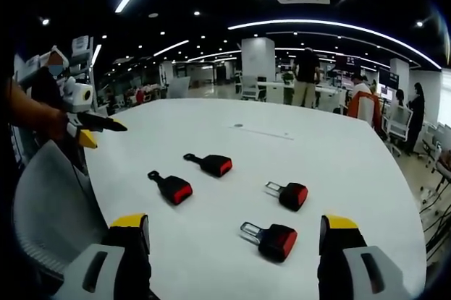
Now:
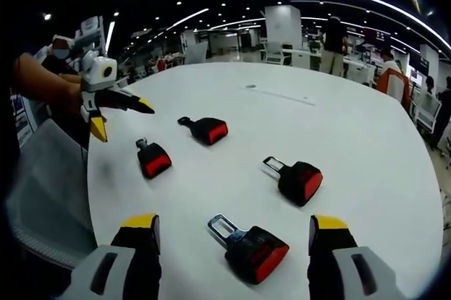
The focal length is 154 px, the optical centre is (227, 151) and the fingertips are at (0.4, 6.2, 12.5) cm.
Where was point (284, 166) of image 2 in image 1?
[280, 187]
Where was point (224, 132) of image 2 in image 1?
[230, 166]
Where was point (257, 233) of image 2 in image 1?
[276, 228]
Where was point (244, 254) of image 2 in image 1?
[272, 241]
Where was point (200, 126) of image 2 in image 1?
[209, 162]
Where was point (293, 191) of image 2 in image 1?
[290, 202]
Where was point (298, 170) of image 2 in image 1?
[291, 188]
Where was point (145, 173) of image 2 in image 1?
[171, 201]
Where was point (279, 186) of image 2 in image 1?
[279, 200]
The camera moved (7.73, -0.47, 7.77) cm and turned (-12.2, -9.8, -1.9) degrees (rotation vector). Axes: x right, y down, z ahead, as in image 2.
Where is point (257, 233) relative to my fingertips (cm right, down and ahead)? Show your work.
Same point in image 1: (276, 228)
Lens distortion: too large to triangulate
Estimated depth ≈ 13.1 cm
Right of the camera ≈ 2.8 cm
Down from the camera ≈ 8.0 cm
From the fingertips = (right, down, depth) - fingertips = (2.8, 8.0, 13.1) - (0.4, 6.2, 12.5) = (2.4, 1.8, 0.6) cm
Between the fingers? no
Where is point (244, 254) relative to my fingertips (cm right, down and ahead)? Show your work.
Same point in image 1: (272, 241)
Lens distortion: too large to triangulate
Estimated depth ≈ 11.5 cm
Right of the camera ≈ 1.5 cm
Down from the camera ≈ 9.4 cm
From the fingertips = (right, down, depth) - fingertips = (1.5, 9.4, 11.5) - (0.4, 6.2, 12.5) = (1.1, 3.2, -1.0) cm
Between the fingers? no
